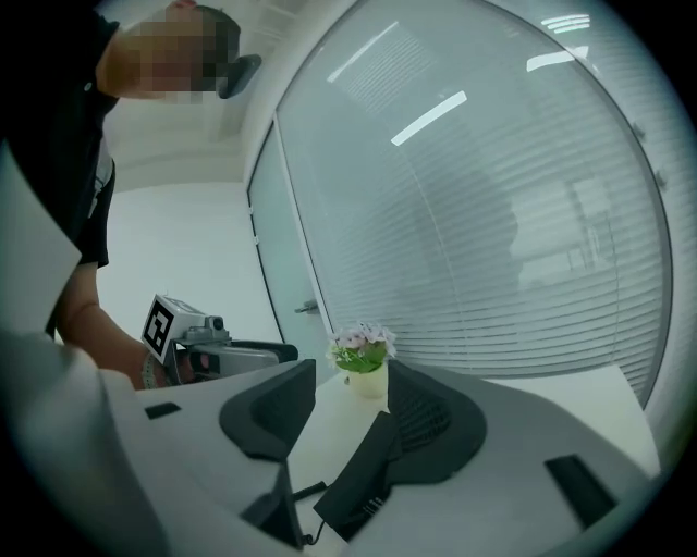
Given the point at column 266, row 210 and the point at column 320, row 311, return the one closer to the camera.
A) the point at column 266, row 210 B) the point at column 320, row 311
=> B) the point at column 320, row 311
Depth to the point at column 437, row 185, please.
A) 86.0 cm B) 53.5 cm C) 33.3 cm
=> C) 33.3 cm
From where the camera is, is the point at column 415, row 213 the more distant one compared to the point at column 265, row 217?
A) No B) Yes
=> A) No
how far is it the point at column 415, row 213 to the point at column 266, row 210
A) 112.0 cm B) 55.1 cm
=> A) 112.0 cm
What's the straight distance from the point at column 206, row 294 over to the point at column 265, row 217?
A) 80.0 cm B) 50.3 cm C) 127.2 cm D) 31.6 cm
=> A) 80.0 cm
depth of the point at column 206, row 294
A) 52.1 cm B) 109.1 cm C) 11.9 cm D) 24.9 cm
=> B) 109.1 cm
